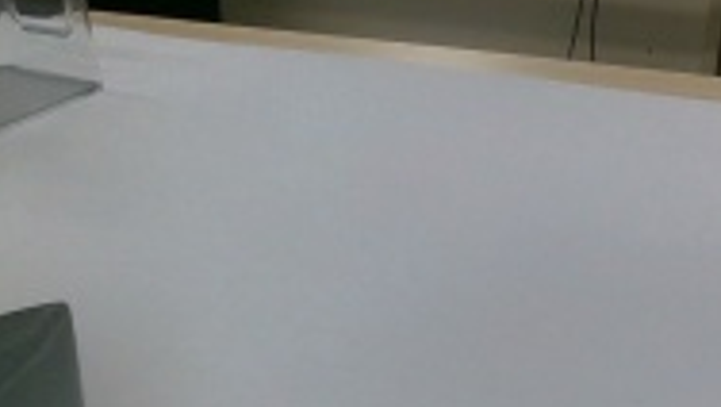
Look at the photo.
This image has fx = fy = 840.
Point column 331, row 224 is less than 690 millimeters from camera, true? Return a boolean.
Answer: true
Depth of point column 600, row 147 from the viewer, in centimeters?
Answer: 38.1 centimeters
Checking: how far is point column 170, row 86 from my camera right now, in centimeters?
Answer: 49.4 centimeters
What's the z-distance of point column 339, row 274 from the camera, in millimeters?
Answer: 300 millimeters
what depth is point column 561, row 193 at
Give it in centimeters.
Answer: 34.3 centimeters
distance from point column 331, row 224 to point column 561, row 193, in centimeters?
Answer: 9.6 centimeters
